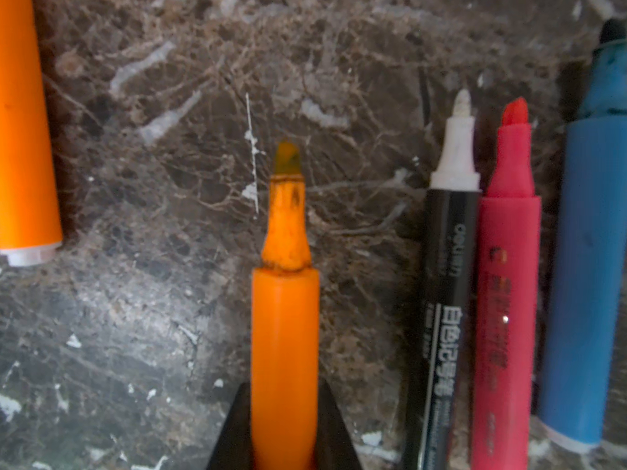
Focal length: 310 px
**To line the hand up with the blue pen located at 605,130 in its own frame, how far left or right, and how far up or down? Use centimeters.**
Right 9.0cm; up 7.2cm

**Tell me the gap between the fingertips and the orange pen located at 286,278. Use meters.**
About 0.048m

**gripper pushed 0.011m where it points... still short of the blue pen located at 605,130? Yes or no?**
Yes

